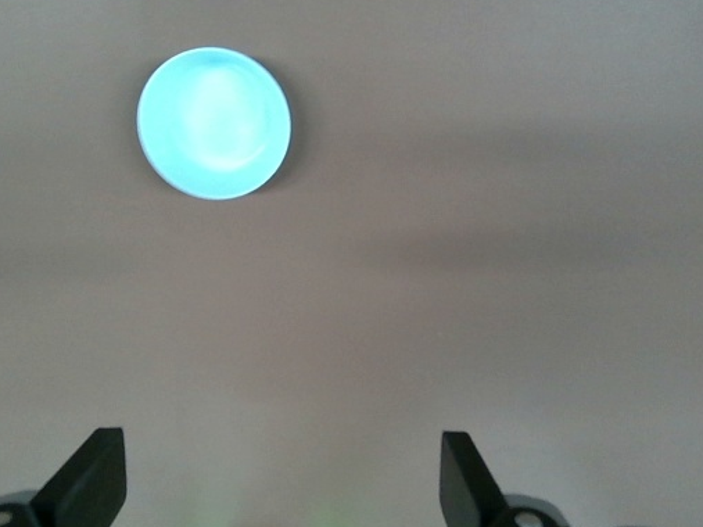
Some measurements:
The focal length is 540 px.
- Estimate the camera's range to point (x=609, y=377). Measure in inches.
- 24.0 in
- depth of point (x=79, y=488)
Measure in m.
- 0.120 m
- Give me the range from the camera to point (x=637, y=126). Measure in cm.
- 49.8 cm
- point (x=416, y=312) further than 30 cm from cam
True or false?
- True
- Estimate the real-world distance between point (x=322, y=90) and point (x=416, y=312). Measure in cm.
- 23.8 cm
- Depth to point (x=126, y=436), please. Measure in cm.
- 57.9 cm
